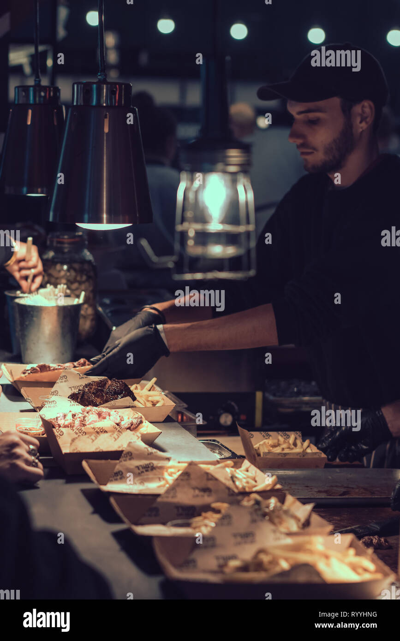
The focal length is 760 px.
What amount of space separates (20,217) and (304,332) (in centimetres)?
175

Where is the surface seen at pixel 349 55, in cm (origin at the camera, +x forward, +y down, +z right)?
(279, -97, 55)

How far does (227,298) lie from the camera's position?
10.0ft

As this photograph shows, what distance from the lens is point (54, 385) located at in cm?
224

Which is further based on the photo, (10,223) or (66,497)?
(10,223)

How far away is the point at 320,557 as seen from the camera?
1.20m

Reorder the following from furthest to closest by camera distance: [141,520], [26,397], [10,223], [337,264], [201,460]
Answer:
[10,223] > [337,264] > [26,397] > [201,460] > [141,520]

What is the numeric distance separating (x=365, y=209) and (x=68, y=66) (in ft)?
15.5

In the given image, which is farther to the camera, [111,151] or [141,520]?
[111,151]

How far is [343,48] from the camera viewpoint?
9.25ft

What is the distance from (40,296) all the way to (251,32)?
15.4ft

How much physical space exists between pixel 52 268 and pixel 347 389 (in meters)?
1.21

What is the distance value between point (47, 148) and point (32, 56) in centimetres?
210

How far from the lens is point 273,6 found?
21.5 feet

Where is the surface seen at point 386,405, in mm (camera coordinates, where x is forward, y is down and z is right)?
(2637, 293, 644)

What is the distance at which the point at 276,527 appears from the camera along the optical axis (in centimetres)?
127

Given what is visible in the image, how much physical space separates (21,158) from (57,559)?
154cm

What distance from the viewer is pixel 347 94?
271 centimetres

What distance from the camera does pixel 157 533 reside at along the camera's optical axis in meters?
1.29

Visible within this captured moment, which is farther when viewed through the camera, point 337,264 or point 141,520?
point 337,264

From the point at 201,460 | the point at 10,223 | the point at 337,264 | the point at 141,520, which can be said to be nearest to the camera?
the point at 141,520

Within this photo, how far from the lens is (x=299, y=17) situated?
21.6 ft

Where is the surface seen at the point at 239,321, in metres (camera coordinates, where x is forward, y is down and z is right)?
(2.56, 0.00, 0.13)
